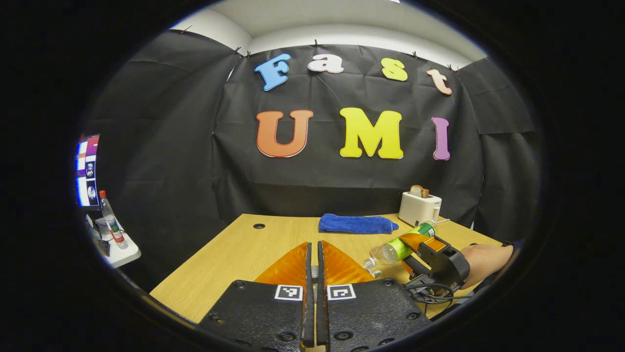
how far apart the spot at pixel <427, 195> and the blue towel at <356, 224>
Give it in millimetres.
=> roughly 357 mm
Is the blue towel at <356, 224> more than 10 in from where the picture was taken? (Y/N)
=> Y
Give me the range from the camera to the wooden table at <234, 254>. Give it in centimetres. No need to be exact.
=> roughly 38 cm
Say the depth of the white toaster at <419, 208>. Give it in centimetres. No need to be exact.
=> roughly 52 cm
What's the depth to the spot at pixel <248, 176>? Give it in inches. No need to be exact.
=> roughly 29 in
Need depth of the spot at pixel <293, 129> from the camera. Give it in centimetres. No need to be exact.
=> roughly 74 cm
